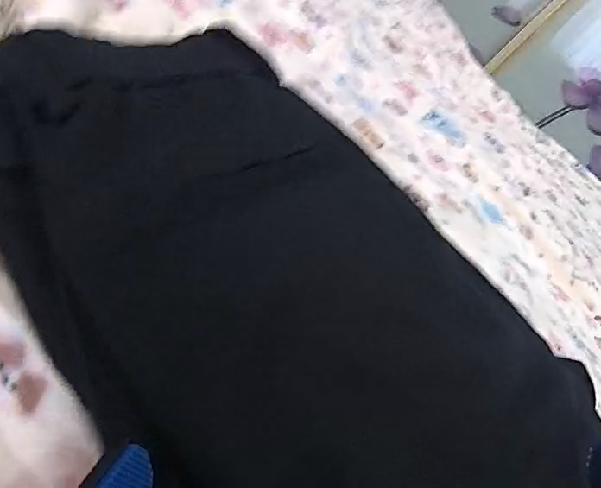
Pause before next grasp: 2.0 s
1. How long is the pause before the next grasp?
2.0 s
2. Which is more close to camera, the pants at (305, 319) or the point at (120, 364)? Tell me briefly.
The point at (120, 364), by the look of it.
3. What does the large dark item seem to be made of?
It seems to be made of soft fabric.
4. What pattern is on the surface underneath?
It has a small multicolored print, mostly pink and blue on a pale background.
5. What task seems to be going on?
Handling or folding clothing
